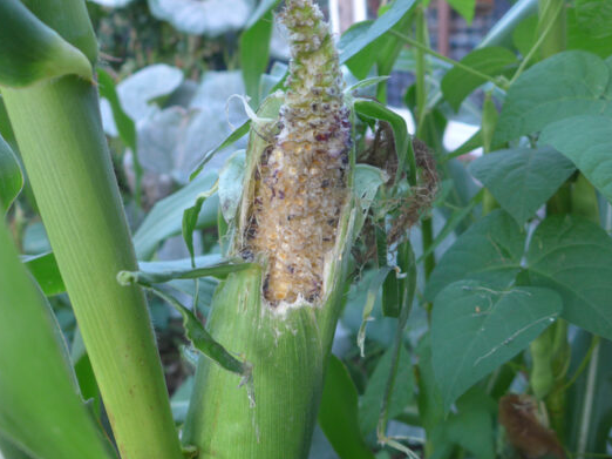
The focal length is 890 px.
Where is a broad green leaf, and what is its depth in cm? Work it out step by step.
Position in the image: (484, 330)
Endpoints: (433, 364), (548, 289)
Apparent size = sqrt((548 - 433)^2 + (364 - 289)^2) = 137 px
True size ≈ 7.5 cm
Distance from the camera = focal length * true size / apparent size = 890 * 7.5 / 137 = 48.7 cm
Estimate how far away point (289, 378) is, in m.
0.378
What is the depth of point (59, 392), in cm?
24.4
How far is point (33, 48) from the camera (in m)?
0.300
